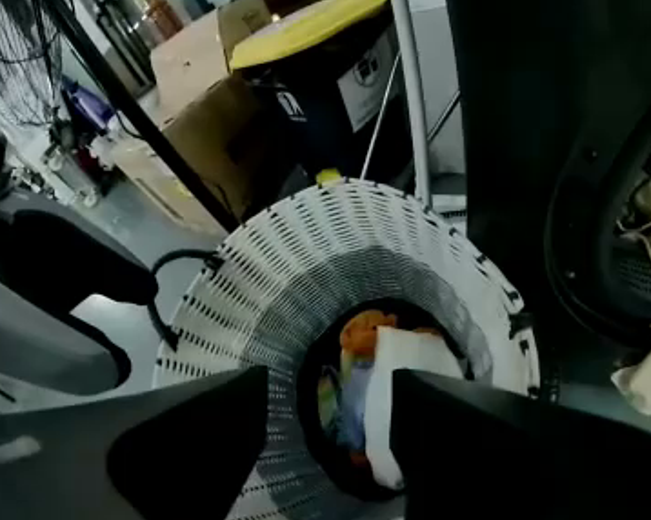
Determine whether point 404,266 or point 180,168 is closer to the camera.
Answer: point 404,266
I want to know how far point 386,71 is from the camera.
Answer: 0.636 m
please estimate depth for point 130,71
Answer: 1.545 m
